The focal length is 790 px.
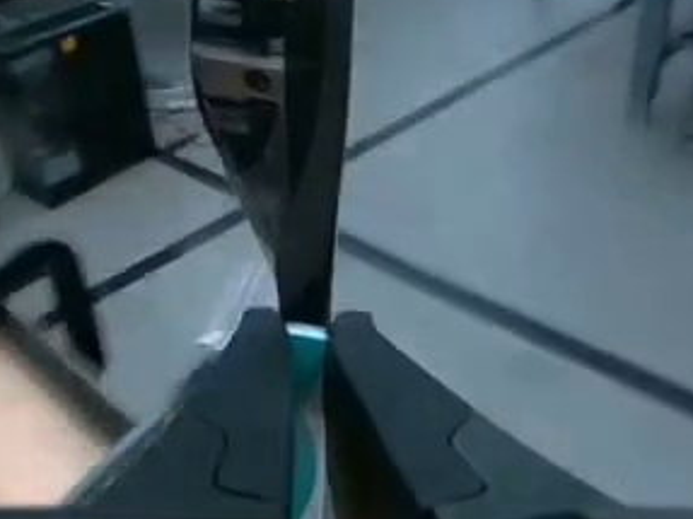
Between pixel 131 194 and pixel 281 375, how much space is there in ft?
7.970

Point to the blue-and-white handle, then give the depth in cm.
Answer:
[305, 351], 9.5 cm

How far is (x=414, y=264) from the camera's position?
2059 mm

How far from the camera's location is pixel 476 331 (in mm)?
1826

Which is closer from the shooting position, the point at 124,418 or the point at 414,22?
the point at 124,418

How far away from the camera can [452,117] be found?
9.065 ft

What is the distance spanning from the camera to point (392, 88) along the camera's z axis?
297.6cm

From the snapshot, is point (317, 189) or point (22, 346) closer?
point (317, 189)

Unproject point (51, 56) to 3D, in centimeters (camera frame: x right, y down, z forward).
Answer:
(-88.2, -60.7, 220.5)

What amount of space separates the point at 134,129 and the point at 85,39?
1.177 ft

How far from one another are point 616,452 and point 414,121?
149.9cm

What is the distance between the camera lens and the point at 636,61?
2.551 m

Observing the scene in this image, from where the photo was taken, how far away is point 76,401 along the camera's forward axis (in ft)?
1.649

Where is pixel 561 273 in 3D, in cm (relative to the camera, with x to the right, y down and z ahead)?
(50.5, 3.1, 198.8)

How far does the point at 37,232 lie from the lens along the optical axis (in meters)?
2.236

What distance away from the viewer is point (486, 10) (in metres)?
3.595

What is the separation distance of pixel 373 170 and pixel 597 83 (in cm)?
96.2

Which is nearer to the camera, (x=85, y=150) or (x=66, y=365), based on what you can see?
(x=66, y=365)
